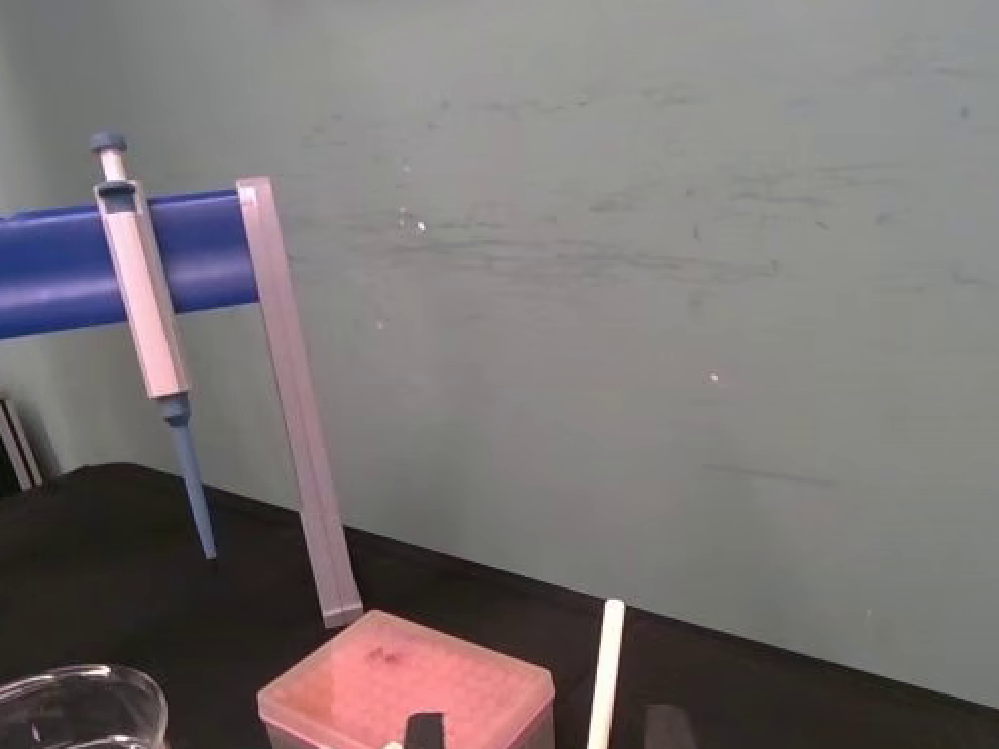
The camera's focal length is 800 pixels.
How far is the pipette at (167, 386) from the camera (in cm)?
45.0
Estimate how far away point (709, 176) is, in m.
0.649
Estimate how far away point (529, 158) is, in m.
0.735
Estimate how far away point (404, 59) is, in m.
0.770
